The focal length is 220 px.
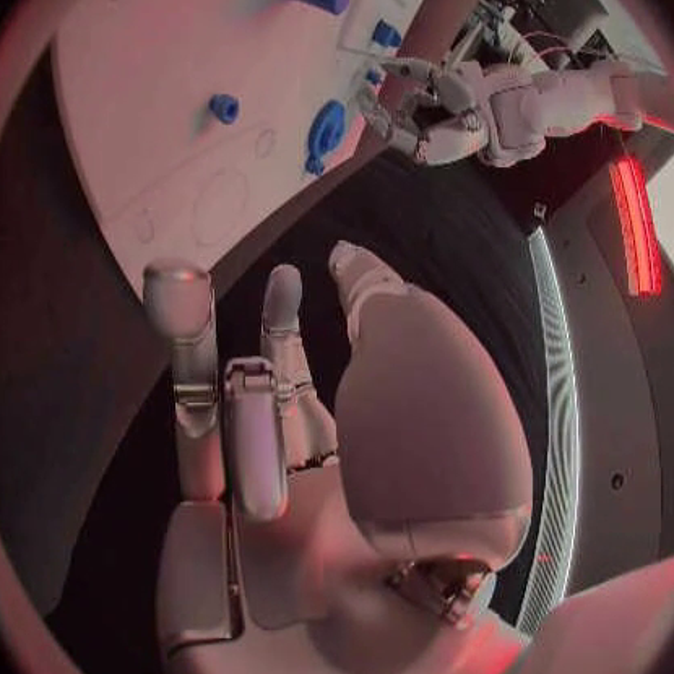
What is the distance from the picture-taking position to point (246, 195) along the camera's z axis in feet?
0.596

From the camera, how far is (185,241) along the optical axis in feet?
0.470

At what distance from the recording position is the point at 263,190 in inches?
8.02

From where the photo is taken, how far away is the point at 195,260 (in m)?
0.167

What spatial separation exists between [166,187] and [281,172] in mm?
141

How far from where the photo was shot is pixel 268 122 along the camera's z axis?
14.2 centimetres

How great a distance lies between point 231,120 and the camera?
88mm

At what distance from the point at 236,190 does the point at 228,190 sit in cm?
1.1

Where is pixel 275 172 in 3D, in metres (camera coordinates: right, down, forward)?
(-0.066, -0.138, 0.201)

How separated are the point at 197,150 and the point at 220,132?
1.9 cm

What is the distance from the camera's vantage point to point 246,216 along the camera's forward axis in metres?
0.203

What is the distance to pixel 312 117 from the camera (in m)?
0.187

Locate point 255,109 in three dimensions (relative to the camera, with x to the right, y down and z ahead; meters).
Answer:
(-0.061, -0.135, 0.122)

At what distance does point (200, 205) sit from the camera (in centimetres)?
13.6

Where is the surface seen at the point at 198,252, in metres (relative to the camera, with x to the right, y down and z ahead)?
(-0.123, -0.060, 0.166)

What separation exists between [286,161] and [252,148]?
0.064 m
